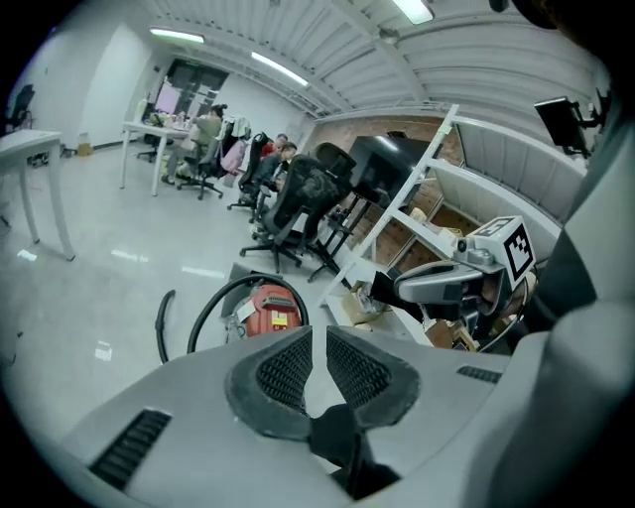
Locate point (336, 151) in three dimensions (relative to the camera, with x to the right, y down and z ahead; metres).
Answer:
(0.121, -0.666, 0.864)

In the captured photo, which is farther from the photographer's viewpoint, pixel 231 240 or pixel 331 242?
pixel 331 242

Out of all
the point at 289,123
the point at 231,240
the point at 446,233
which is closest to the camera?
the point at 446,233

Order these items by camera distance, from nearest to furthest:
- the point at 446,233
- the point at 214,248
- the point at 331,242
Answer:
the point at 446,233 < the point at 214,248 < the point at 331,242

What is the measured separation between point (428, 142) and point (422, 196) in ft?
1.949

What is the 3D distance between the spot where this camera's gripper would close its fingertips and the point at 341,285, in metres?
1.790

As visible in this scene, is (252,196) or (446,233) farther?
(252,196)

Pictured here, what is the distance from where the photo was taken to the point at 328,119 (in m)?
3.246

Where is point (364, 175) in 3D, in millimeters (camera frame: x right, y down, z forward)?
(504, -853, 1487)

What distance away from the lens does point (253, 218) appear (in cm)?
192.4

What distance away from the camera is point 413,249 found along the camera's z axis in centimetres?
136.9

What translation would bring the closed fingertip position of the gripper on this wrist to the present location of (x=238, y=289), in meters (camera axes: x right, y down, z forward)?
(-0.411, 0.129, 0.588)

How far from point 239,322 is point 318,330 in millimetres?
764

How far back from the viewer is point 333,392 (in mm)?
742

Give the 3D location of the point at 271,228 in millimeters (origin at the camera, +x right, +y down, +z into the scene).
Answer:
(-363, -191, 1123)

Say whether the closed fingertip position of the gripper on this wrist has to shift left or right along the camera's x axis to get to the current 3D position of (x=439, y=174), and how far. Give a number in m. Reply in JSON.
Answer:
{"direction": "right", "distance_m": 0.836}

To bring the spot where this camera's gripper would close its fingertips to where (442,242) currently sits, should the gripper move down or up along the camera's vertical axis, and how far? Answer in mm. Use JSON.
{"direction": "up", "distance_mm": 111}

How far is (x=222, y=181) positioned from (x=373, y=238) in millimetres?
3142

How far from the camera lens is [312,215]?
118.3 cm

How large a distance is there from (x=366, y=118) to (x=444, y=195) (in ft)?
7.946

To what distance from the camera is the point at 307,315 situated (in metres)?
0.654

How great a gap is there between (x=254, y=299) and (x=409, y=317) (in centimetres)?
79.7

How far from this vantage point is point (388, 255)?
1.577 metres

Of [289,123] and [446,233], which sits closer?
[446,233]

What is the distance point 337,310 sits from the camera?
3.866ft

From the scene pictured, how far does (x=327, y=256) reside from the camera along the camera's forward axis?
213.7 centimetres

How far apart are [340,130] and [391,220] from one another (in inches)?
106.04
